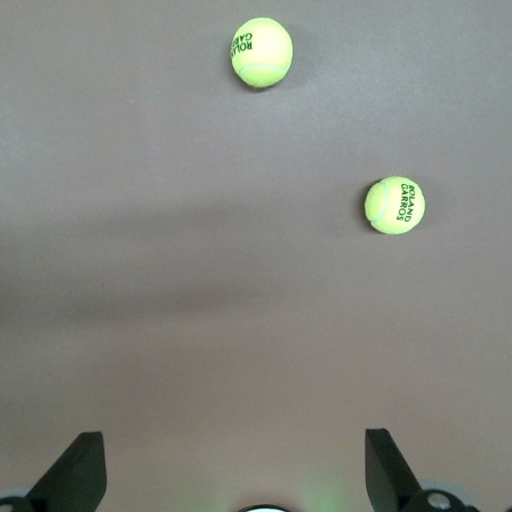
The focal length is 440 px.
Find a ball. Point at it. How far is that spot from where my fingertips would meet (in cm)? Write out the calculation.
Where the fingertips would meet: at (235, 437), depth ≈ 16.4 cm
Ball: at (263, 42), depth ≈ 45.4 cm
Ahead = object depth - fingertip depth = 45.4 - 16.4 = 29.0 cm
Right of the fingertips ≈ 1.0 cm
Down from the fingertips ≈ -30.1 cm
Straight-line distance = √(ahead² + right² + down²) = √(29.0² + 1.0² + (-30.1)²) = 41.8 cm
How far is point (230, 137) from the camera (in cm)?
53.9
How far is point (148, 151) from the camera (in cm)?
54.3
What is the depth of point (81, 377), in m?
0.635
